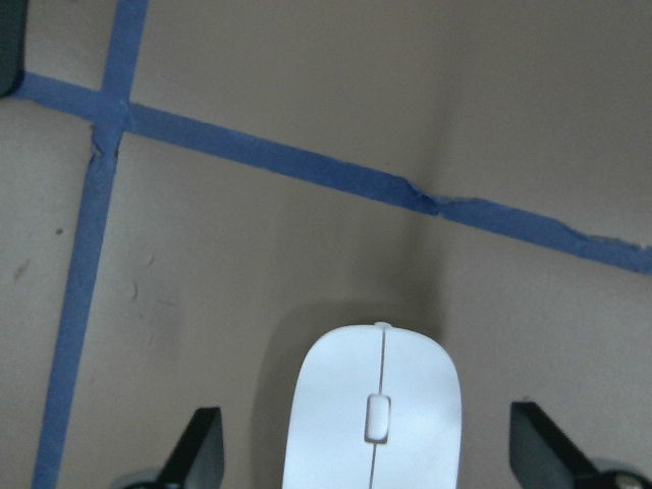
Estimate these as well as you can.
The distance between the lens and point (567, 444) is 4.6 in.
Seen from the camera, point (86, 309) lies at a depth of 6.9 in.
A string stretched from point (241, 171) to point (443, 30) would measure 3.2 in.
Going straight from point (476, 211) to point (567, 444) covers 3.0 in.
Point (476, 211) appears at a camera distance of 6.4 in.
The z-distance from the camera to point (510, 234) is 6.5 in.
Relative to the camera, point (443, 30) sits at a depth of 6.0 in.
